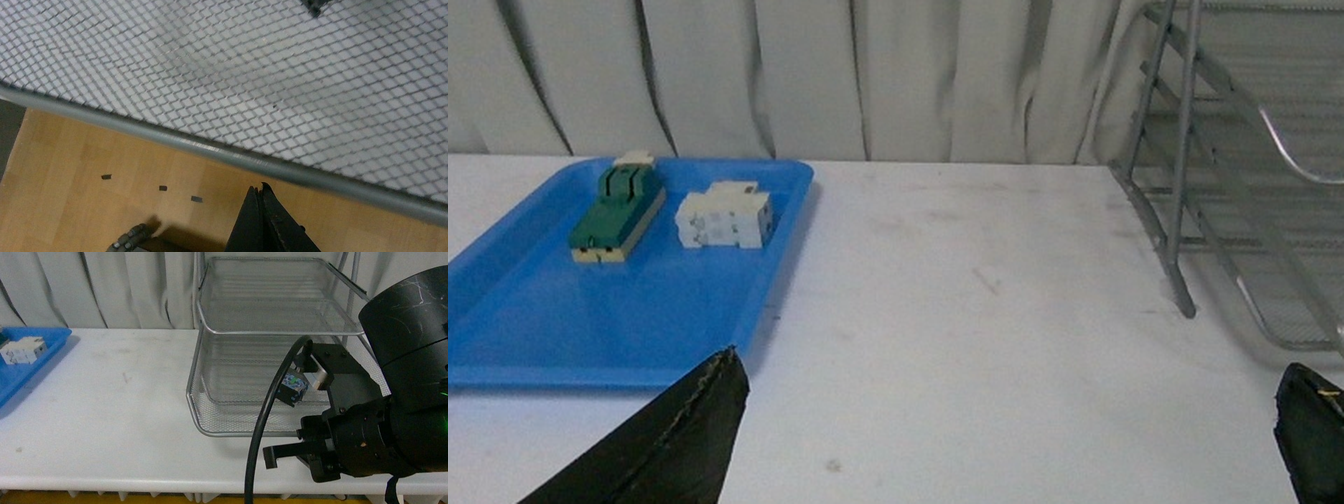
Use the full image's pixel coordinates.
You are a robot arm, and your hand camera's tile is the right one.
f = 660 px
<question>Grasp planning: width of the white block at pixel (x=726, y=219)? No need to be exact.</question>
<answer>9 cm</answer>
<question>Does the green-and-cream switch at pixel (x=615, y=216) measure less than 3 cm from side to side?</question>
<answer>no</answer>
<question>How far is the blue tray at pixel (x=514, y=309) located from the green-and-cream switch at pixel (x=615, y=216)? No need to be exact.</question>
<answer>11 cm</answer>
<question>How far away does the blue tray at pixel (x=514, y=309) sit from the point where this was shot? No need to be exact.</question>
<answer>52 cm</answer>
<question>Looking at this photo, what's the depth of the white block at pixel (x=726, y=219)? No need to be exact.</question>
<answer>58 cm</answer>
